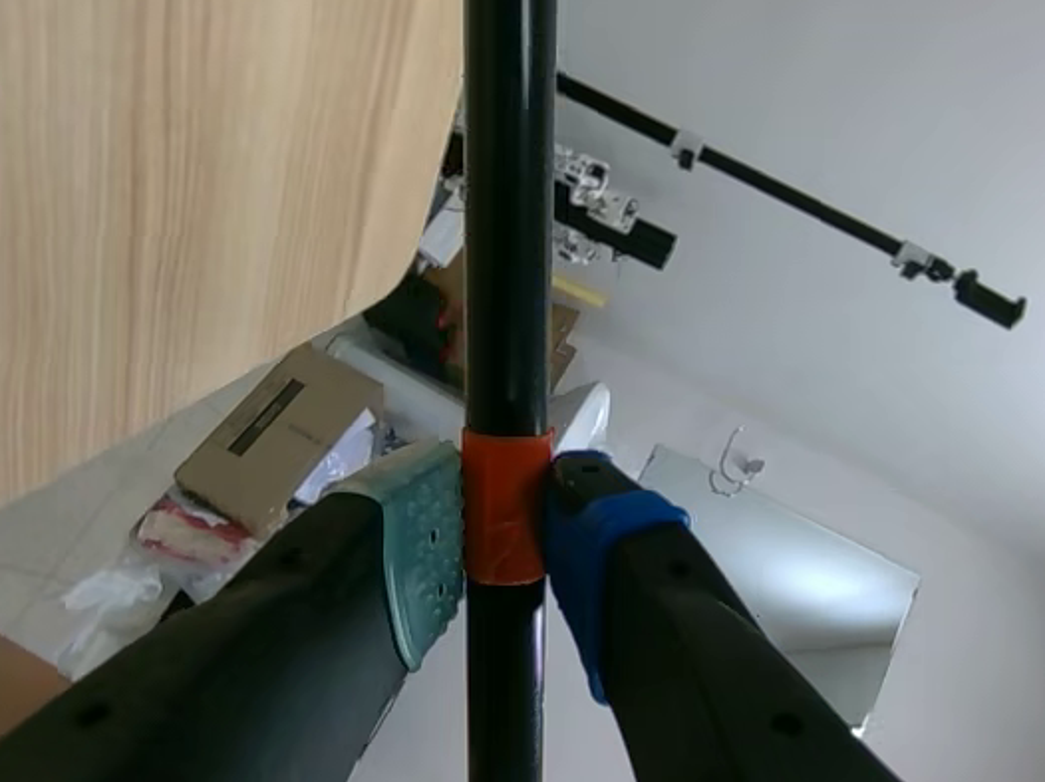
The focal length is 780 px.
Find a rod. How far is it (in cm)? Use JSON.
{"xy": [509, 243], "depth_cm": 10.2}
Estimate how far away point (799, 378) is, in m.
2.178
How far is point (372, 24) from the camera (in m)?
0.329
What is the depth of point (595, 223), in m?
1.653
